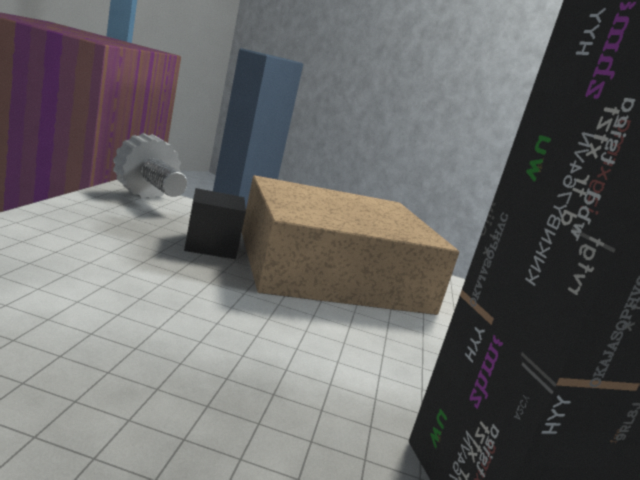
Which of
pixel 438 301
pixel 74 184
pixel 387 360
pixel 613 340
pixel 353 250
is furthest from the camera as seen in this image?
pixel 74 184

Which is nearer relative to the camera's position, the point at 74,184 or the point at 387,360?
the point at 387,360

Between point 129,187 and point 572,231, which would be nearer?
point 572,231

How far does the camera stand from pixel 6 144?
69.61 inches

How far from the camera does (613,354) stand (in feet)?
0.483

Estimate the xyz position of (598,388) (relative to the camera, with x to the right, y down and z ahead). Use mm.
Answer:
(78, 41, 151)

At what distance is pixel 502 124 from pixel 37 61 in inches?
76.90

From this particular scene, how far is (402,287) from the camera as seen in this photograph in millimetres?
332

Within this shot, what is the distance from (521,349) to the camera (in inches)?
6.33

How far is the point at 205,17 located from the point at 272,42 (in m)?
0.519

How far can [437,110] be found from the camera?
2801 mm

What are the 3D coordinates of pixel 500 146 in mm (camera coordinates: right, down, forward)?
(860, -445, 2576)

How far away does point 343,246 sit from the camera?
1.028ft

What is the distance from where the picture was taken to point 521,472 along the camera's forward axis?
155mm

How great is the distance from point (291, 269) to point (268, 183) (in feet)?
0.295

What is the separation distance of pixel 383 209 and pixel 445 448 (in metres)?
0.220

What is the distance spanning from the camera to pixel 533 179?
0.166m

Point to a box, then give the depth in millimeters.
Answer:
(344, 248), 314 millimeters
